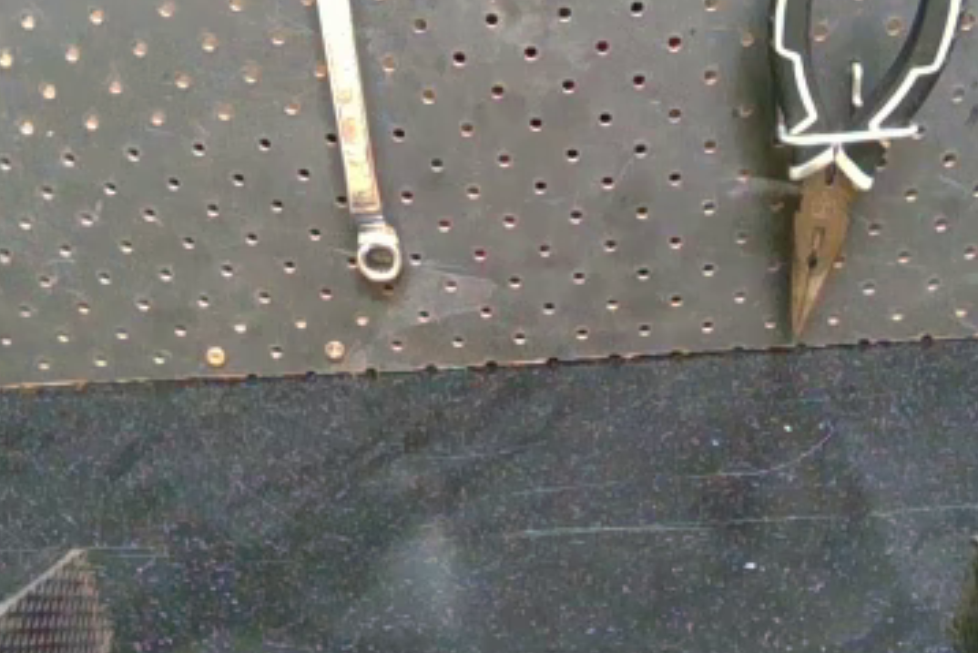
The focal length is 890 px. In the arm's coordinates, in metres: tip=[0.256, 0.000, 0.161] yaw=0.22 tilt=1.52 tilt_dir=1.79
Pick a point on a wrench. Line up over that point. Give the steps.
Wrench: pixel (337, 36)
Spot straight below the gripper: below the image
Gap right in the image ≈ -0.076 m
Gap up in the image ≈ 0.247 m
Image right, in the arm's axes = (cos(yaw), sin(yaw)) = (cos(0.22), sin(0.22)) = (0.976, 0.218)
Image up, in the arm's axes = (-sin(yaw), cos(yaw)) = (-0.218, 0.976)
Move = gap right * image right + gap up * image up = -0.076 * (0.976, 0.218) + 0.247 * (-0.218, 0.976) = (-0.128, 0.225) m
New position = tip + move = (0.256, 0.000) + (-0.128, 0.225) = (0.128, 0.225) m
Distance to move = sqrt((-0.128)^2 + 0.225^2) = 0.259 m
Lined up already (within 0.02 m)? 0.259 >= 0.02, so no
